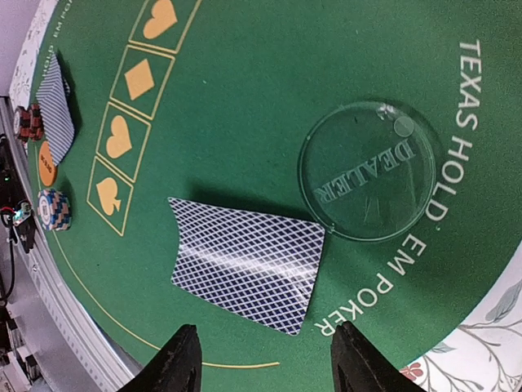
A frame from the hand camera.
Q: Suppose the fingertips of the gripper sit at the origin. Along the camera axes, x right, y forward, z up, where is the blue-checked playing card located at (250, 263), in inches?
A: (-0.3, 1.8, 0.7)
Q: Measured from the gripper fingertips, where does the orange disc sit? Use inches and the camera axes x right, y forward, z up, and give x, y, z.
A: (-9.0, 5.5, 3.1)
